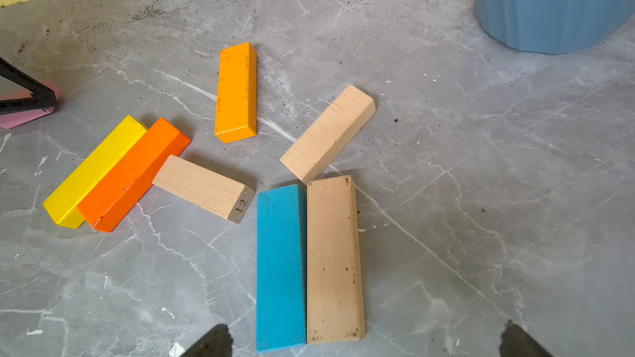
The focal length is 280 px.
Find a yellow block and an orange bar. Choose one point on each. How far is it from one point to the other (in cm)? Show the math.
Yellow block: at (62, 202), depth ≈ 21.9 cm
Orange bar: at (125, 185), depth ≈ 21.3 cm
Offset in the image plane ≈ 5.7 cm
Depth offset = 21.9 - 21.3 = 0.6 cm
Total distance = √(offset in the image plane² + depth offset²) = √(5.7² + 0.6²) = 5.7 cm
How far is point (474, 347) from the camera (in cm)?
14.8
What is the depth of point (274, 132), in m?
0.229
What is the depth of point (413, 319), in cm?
15.8
